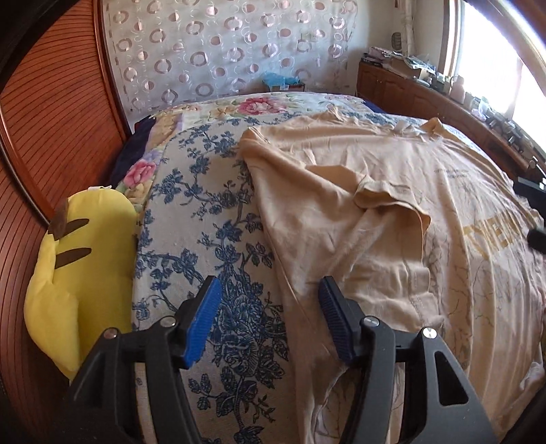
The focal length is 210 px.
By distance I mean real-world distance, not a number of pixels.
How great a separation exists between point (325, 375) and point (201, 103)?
1362 mm

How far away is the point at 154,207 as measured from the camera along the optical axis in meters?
0.175

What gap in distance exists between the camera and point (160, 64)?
47.23 inches

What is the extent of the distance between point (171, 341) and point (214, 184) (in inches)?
5.99

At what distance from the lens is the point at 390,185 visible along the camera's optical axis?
0.149 meters

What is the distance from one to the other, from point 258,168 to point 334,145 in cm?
10.7

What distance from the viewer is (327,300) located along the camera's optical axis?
9.7 centimetres

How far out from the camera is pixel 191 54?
122.8 cm

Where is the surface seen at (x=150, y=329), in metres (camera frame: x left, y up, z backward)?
(0.048, -0.041, -0.066)

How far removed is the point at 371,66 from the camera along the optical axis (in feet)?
4.646

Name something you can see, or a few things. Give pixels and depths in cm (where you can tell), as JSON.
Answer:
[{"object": "bed", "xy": [205, 212], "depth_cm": 17.0}, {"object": "yellow plush toy", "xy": [78, 266]}]

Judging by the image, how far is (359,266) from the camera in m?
0.120

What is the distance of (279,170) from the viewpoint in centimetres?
17.4

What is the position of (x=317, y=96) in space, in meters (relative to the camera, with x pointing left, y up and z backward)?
(-0.300, 0.844, -1.147)

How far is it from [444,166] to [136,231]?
52.7 centimetres

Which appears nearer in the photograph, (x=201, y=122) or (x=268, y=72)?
(x=201, y=122)

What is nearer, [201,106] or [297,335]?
[297,335]

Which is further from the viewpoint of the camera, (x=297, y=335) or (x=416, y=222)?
(x=416, y=222)
